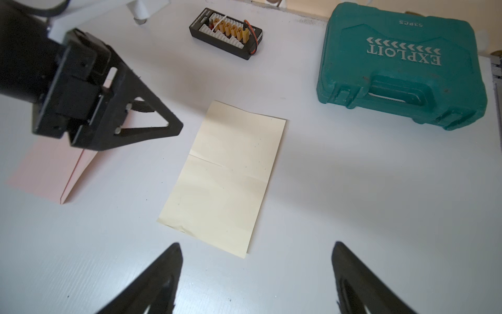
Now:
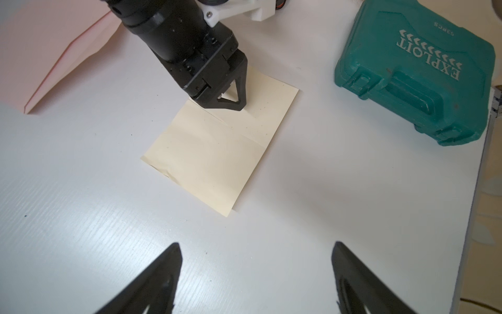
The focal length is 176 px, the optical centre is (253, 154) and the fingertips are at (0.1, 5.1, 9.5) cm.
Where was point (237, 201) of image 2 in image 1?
[250, 241]
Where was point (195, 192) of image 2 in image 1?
[209, 240]
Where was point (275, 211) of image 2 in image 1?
[289, 241]
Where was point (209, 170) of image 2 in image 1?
[219, 216]
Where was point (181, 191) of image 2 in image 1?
[196, 243]
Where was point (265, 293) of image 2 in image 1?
out of view
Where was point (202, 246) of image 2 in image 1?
[225, 294]
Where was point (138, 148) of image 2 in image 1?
[153, 210]
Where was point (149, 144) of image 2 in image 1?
[162, 205]
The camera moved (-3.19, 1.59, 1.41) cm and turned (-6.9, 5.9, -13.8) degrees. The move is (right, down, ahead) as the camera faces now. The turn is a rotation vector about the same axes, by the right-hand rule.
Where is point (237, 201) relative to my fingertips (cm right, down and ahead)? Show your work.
Match in image 1: (250, 241)
Lens distortion: small, but non-square pixels can throw off triangulation
Depth ≈ 25.2 cm
Right of the camera ≈ -2.3 cm
Down from the camera ≈ 6.3 cm
Offset = (right, down, depth) - fingertips = (-2.3, 6.3, 25.2) - (0.1, 5.1, 9.5) = (-2.4, 1.2, 15.7) cm
Between the fingers? no
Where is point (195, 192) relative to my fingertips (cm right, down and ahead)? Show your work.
Match in image 1: (209, 240)
Lens distortion: small, but non-square pixels can throw off triangulation
Depth ≈ 24.6 cm
Right of the camera ≈ -8.1 cm
Down from the camera ≈ 4.9 cm
Offset = (right, down, depth) - fingertips = (-8.1, 4.9, 24.6) - (0.1, 5.1, 9.5) = (-8.2, -0.2, 15.1) cm
Between the fingers? no
